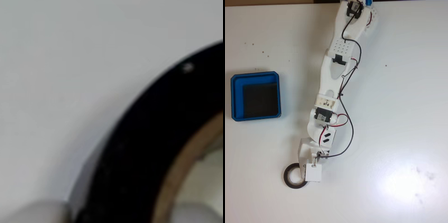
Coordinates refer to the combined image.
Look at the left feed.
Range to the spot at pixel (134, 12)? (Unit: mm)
157
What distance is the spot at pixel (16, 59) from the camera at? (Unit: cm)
14.4
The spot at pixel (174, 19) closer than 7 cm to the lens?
No.
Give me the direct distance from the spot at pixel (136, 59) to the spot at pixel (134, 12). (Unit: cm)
2.7
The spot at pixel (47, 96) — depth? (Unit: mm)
140
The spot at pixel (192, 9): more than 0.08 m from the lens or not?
Yes.
